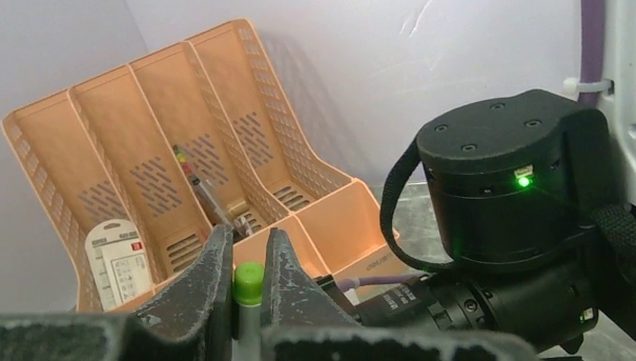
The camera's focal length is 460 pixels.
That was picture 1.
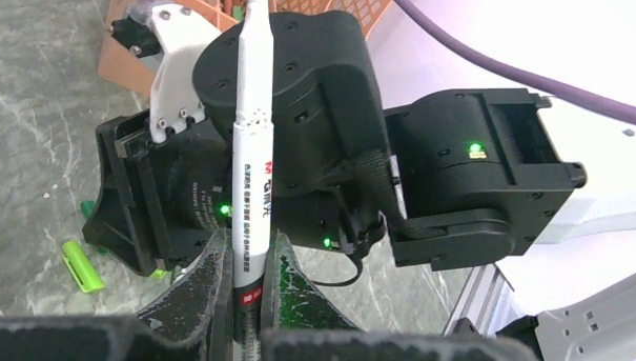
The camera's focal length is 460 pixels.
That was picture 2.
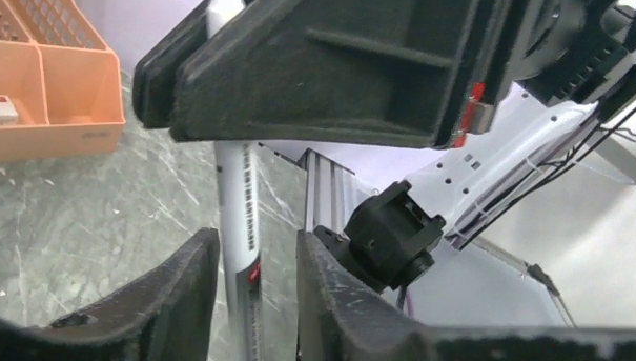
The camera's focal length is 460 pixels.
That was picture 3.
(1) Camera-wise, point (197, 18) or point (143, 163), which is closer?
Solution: Point (197, 18).
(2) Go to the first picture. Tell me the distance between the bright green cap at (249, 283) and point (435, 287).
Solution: 14.2 cm.
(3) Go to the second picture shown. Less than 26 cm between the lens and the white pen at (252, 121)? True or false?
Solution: True.
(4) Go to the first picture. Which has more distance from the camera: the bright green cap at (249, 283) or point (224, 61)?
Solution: Point (224, 61).
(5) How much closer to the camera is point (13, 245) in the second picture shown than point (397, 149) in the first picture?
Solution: 39.4 cm.
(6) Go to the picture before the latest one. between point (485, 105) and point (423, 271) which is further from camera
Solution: Point (423, 271).
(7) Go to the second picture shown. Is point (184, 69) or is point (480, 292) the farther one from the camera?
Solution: Point (480, 292).
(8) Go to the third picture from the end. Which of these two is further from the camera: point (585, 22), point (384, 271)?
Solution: Point (384, 271).
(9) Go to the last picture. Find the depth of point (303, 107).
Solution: 10.5 cm.
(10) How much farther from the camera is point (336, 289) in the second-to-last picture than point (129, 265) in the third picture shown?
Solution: 11.1 cm.
